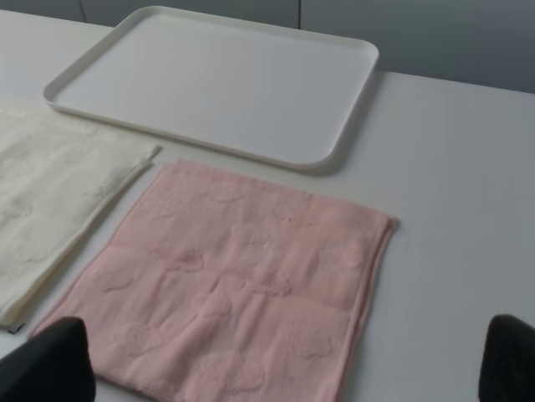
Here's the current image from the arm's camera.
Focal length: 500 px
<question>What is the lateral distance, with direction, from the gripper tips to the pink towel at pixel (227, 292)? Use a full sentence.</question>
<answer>To be in line with the pink towel at pixel (227, 292), the fingertips should slide 3.6 cm left.</answer>
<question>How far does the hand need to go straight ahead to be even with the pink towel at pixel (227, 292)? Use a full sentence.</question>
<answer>The remaining forward travel before the fingers are even with the pink towel at pixel (227, 292) is 26.9 cm.</answer>
